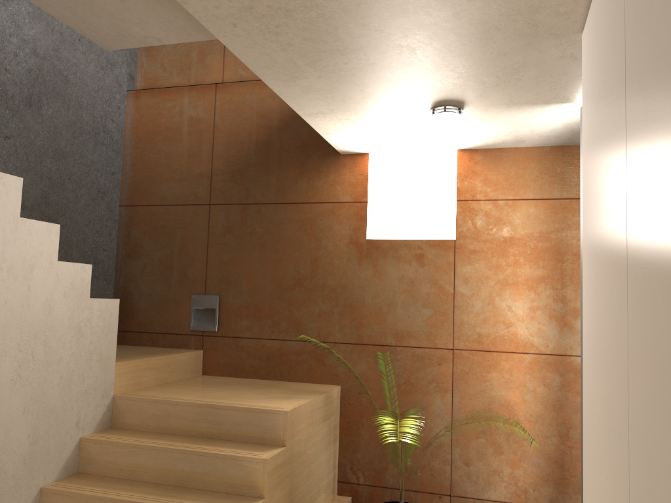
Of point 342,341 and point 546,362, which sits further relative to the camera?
point 342,341

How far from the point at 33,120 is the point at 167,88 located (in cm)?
111

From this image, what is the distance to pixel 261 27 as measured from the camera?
222 centimetres

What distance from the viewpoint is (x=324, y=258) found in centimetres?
405

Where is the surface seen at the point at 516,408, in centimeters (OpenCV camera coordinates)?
(112, 98, 361)

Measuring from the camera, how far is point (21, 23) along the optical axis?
363 centimetres

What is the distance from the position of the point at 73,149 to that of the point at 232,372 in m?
1.93

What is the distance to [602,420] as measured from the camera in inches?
64.5

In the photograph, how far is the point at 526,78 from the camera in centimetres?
262

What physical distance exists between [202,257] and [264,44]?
2.25m

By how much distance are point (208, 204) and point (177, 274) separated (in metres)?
0.58

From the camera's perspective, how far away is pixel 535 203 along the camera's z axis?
3.69 m

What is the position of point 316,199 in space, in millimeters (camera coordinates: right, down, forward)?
(-132, -368, 4106)

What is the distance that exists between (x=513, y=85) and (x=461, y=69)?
32 centimetres

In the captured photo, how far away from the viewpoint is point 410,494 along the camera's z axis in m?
3.74

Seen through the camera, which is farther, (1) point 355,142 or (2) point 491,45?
(1) point 355,142

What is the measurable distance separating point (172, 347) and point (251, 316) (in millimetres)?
677

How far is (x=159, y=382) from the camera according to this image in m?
3.71

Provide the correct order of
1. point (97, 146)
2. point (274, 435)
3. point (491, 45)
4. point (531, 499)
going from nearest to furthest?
point (491, 45), point (274, 435), point (531, 499), point (97, 146)

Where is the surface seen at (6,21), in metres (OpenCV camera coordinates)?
(-1.99, -1.39, 3.52)

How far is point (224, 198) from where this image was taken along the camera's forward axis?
431 centimetres

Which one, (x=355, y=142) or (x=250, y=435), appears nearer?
(x=250, y=435)

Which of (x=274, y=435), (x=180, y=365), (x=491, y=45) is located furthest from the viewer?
(x=180, y=365)
